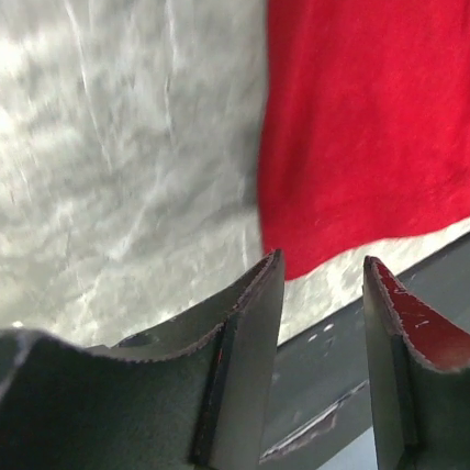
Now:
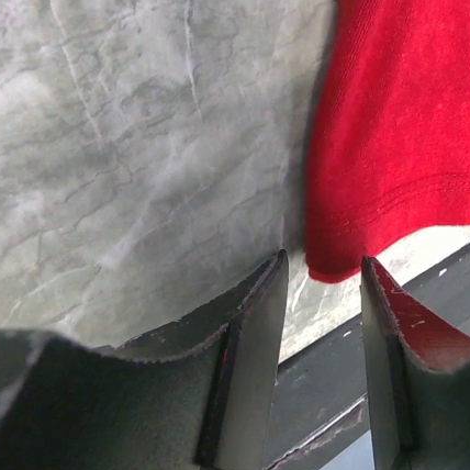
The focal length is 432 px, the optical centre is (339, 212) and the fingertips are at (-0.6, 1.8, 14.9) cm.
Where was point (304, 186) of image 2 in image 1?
[257, 203]
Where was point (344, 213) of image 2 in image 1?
[290, 226]
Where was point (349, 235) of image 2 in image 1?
[297, 246]
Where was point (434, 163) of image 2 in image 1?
[362, 188]
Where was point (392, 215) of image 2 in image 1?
[331, 231]
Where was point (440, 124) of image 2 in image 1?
[363, 157]
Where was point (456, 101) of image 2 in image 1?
[369, 141]
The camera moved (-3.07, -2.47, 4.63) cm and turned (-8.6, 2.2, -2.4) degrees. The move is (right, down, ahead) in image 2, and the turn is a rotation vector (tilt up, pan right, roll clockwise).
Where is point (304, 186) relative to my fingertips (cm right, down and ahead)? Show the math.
Same point in image 1: (257, 203)
Lens distortion: small
With the camera's turn undone = (257, 203) rotated by (8.6, -2.2, 2.4) degrees = (240, 133)
Shift in x = 240 - 304 = -64 px
Pixels from centre = 240 - 339 = -99 px
Depth = (focal length · move right - pixels from centre · move ahead) / shift = (432 · (-3.07) - (-99) · 4.63) / (-64) = (-1326.24 - (-458.37)) / (-64) = -867.87 / (-64) = 13.6 cm
Right of the camera = (x - centre x) · depth / focal length = (304 - 339) · 13.6 / 432 = -1.1 cm
Down from the camera = (y - centre y) · depth / focal length = (186 - 212) · 13.6 / 432 = -0.8 cm
From the fingertips = (right, down, depth) - fingertips = (-1.1, -0.8, 13.6) - (-0.6, 1.8, 14.9) = (-0.5, -2.6, -1.3) cm
Between the fingers? no
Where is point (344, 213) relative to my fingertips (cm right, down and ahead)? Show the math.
Same point in image 1: (290, 226)
Lens distortion: small
With the camera's turn undone = (290, 226) rotated by (8.6, -2.2, 2.4) degrees = (274, 158)
Shift in x = 274 - 344 = -70 px
Pixels from centre = 274 - 339 = -65 px
Depth = (focal length · move right - pixels from centre · move ahead) / shift = (432 · (-3.07) - (-65) · 4.63) / (-70) = (-1326.24 - (-300.95)) / (-70) = -1025.29 / (-70) = 14.6 cm
Right of the camera = (x - centre x) · depth / focal length = (344 - 339) · 14.6 / 432 = 0.2 cm
Down from the camera = (y - centre y) · depth / focal length = (213 - 212) · 14.6 / 432 = 0.0 cm
From the fingertips = (right, down, depth) - fingertips = (0.2, 0.0, 14.6) - (-0.6, 1.8, 14.9) = (0.8, -1.8, -0.3) cm
Between the fingers? maybe
